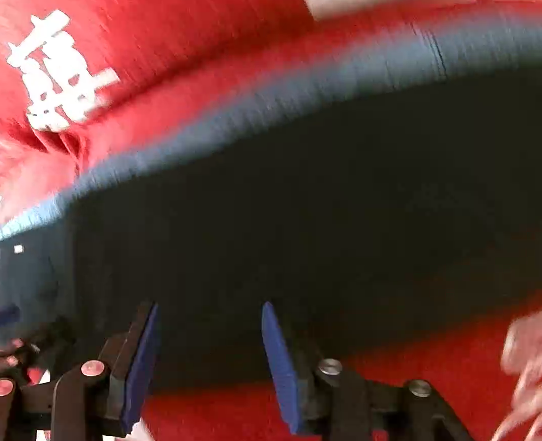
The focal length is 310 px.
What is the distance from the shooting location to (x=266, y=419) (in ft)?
0.522

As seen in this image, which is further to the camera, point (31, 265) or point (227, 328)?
point (31, 265)

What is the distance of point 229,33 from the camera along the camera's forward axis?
0.223 m

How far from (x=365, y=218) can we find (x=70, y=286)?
253mm

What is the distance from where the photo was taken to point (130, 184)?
0.228 metres

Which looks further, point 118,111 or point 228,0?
point 118,111

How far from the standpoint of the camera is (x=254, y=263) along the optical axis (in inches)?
7.05

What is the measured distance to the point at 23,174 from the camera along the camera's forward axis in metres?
0.357

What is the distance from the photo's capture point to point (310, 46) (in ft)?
0.712

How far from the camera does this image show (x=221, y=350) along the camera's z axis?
179 millimetres

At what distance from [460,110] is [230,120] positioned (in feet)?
0.505

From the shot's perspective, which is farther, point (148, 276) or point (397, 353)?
point (148, 276)

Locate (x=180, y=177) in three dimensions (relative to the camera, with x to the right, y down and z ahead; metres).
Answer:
(-0.062, -0.030, 0.211)

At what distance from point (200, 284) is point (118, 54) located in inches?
8.37

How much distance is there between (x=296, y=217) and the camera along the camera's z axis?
17.3cm

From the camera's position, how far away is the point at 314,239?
0.550ft

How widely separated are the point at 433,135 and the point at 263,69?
5.48 inches

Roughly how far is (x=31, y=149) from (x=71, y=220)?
18.1cm

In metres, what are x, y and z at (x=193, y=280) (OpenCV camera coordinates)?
(-0.049, 0.038, 0.194)

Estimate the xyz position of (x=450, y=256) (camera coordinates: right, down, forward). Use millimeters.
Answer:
(95, 18, 144)
